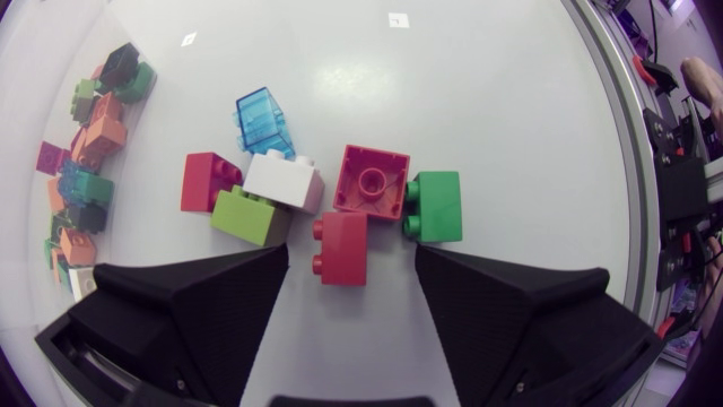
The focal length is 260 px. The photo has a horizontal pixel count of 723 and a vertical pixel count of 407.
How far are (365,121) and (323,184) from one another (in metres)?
0.046

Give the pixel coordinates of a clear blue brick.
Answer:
[264,113]

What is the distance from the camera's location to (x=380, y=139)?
14.8 cm

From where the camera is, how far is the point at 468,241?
0.132m

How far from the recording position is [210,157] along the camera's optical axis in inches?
4.66

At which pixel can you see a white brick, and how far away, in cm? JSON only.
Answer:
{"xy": [282, 179], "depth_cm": 11.4}

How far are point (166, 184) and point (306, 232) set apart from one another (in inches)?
4.44

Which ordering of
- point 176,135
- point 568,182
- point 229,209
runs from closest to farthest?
1. point 229,209
2. point 568,182
3. point 176,135

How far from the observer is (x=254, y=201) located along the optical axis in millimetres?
112

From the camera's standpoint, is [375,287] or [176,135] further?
[176,135]

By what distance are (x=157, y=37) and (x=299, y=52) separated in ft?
0.648

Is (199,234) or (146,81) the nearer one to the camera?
(199,234)

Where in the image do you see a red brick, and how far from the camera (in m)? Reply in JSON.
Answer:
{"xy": [340, 245], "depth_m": 0.106}

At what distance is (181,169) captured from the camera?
0.501 feet

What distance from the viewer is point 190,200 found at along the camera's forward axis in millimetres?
114

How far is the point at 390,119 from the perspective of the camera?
0.150m

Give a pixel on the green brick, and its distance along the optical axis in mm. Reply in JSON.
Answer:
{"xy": [435, 208], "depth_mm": 107}

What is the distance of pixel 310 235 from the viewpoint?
0.138 meters

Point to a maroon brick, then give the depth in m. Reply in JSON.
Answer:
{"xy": [371, 180], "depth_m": 0.126}

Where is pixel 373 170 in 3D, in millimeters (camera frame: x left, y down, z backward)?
(-11, -7, -121)

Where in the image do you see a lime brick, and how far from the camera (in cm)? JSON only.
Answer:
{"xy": [251, 217], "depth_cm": 11.1}

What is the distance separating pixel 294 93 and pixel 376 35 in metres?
0.075

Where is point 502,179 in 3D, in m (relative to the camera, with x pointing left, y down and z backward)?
(-0.093, -0.003, -0.138)
